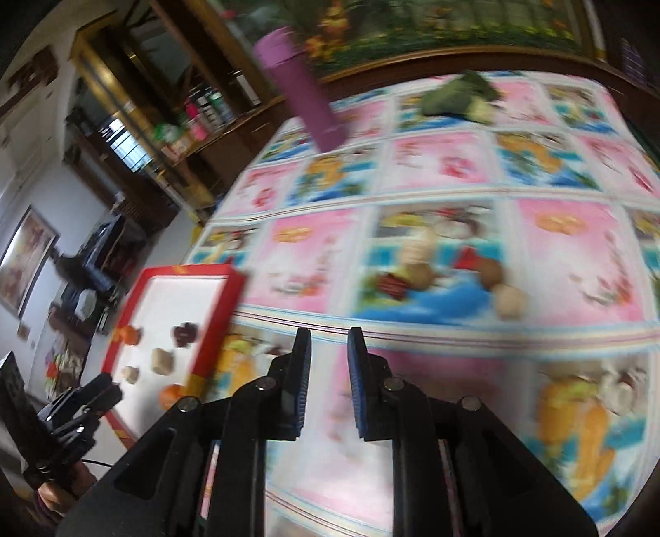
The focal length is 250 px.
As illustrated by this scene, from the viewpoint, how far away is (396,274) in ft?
0.62

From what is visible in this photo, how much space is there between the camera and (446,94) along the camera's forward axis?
281mm

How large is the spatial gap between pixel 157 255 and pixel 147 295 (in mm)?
3008

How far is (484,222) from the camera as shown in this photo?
19.0 cm

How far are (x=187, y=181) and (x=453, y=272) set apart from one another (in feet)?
7.41

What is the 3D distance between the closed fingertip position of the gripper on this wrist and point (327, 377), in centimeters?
6.6

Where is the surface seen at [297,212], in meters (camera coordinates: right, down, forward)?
(-0.038, -0.076, 0.319)

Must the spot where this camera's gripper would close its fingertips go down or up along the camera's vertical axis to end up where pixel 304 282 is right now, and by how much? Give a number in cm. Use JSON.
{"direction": "up", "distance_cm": 2.7}

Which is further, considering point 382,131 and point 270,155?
point 270,155

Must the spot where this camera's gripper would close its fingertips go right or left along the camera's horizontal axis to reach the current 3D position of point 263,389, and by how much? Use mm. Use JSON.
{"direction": "left", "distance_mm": 21}

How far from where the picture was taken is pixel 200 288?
1.015ft

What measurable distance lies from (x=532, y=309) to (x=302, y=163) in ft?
1.29

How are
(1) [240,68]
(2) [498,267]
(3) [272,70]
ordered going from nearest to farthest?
(2) [498,267], (3) [272,70], (1) [240,68]

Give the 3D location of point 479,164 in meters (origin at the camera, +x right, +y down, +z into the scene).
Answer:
(0.171, -0.121, 0.230)

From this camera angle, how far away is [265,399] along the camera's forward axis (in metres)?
0.07

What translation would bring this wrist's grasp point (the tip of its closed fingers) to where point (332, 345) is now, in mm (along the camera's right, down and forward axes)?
(3, 21, 65)

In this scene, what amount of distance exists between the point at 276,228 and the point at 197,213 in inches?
88.64

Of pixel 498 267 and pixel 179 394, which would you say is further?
pixel 179 394

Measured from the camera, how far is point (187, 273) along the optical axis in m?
0.33

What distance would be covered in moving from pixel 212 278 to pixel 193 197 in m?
2.11

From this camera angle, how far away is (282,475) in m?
0.14

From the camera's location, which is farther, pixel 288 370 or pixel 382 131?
pixel 382 131

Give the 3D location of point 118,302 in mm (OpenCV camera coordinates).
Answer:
(-2924, 431, 2657)

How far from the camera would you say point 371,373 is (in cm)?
8.3

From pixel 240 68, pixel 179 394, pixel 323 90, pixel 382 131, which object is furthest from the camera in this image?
pixel 240 68

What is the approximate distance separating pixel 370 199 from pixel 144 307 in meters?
0.40

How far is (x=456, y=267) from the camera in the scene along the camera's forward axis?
0.18 metres
